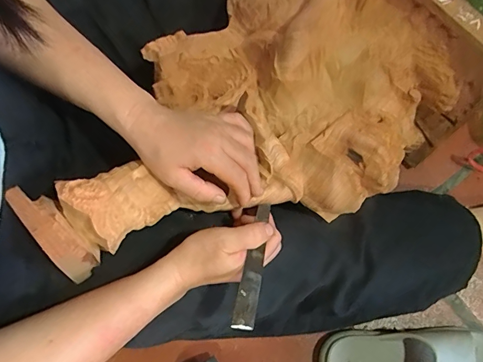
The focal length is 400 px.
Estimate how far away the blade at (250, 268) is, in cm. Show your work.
Edges: (266, 204), (241, 330)
Physical span ≈ 12.8 cm
Span in the image = √((266 - 241)² + (330 - 204)²) = 128 px
Depth = focal length × physical span / span in the image = 400 × 12.8 / 128 = 40.0 cm
